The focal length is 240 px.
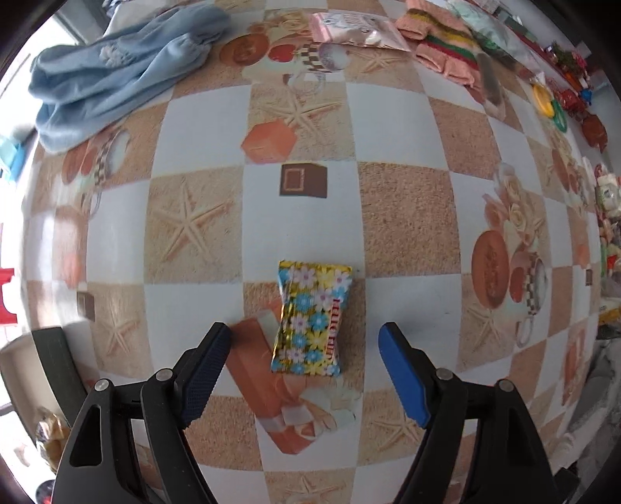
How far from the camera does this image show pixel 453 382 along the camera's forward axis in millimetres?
61

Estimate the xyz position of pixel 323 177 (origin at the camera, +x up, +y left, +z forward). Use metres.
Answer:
(0.051, -0.010, 0.134)

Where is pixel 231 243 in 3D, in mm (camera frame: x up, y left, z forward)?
(12, 42, 133)

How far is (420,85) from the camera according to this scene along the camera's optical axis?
0.442ft

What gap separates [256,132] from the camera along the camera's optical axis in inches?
5.29

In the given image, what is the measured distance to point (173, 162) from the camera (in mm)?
134

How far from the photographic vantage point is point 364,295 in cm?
13.3

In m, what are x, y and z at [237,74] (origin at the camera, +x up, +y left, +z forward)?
(0.145, 0.052, 0.135)

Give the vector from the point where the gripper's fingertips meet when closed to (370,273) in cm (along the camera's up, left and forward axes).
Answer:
(2.9, -3.7, 0.3)

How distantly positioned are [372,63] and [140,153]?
0.638 ft

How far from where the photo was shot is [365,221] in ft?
0.439

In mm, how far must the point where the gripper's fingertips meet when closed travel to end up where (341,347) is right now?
25

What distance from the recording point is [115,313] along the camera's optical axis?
0.437ft

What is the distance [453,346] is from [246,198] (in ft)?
0.539

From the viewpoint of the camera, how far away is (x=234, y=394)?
0.132 meters

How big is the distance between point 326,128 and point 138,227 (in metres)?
0.142

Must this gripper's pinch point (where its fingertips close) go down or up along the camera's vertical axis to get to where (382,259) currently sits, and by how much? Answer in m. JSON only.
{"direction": "up", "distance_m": 0.037}

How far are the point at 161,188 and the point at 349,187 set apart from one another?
0.123 m

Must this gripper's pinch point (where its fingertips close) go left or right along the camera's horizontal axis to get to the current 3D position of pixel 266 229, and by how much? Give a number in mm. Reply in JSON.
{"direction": "left", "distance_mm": 22}

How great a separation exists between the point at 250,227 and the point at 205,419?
136 mm

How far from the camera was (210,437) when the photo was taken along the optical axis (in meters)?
0.131

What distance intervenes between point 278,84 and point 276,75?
0.011 m
